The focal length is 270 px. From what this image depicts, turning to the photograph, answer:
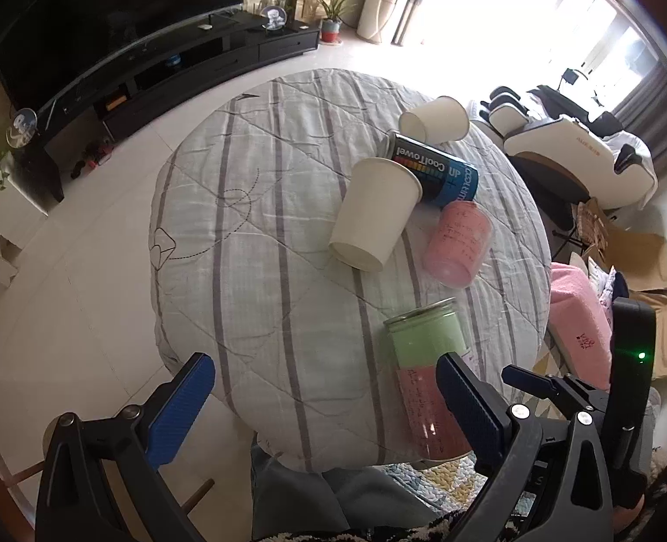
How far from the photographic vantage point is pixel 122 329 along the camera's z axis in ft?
2.52

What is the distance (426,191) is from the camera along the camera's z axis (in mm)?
270

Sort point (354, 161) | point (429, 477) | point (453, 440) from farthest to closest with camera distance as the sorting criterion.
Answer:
point (429, 477) > point (354, 161) > point (453, 440)

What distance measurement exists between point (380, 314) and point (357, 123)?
25.4 cm

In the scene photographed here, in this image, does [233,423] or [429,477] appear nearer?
[429,477]

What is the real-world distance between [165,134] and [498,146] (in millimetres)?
1969

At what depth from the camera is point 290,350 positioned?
8.58 inches

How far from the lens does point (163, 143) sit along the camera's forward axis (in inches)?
41.55

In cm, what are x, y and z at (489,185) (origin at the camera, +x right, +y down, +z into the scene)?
(23.5, -13.0, 34.1)

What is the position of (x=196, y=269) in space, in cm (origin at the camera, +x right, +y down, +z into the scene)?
(-12.6, -0.2, 22.4)

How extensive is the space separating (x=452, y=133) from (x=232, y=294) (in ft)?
1.13

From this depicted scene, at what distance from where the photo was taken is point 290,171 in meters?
0.28

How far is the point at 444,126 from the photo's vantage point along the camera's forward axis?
0.982 ft

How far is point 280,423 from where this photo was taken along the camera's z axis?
0.654 ft

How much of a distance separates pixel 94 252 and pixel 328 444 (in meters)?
1.24

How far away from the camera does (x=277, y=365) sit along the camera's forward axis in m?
0.21

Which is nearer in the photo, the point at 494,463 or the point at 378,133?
the point at 494,463

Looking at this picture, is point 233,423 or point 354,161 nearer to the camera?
point 354,161

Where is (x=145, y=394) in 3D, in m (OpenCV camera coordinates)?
(-0.679, 0.444, 0.717)

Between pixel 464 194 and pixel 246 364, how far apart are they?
0.914 feet

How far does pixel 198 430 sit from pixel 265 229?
845mm

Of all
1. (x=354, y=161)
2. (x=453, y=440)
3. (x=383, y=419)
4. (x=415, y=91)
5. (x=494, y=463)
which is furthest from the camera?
(x=415, y=91)

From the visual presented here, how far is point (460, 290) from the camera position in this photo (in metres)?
0.27
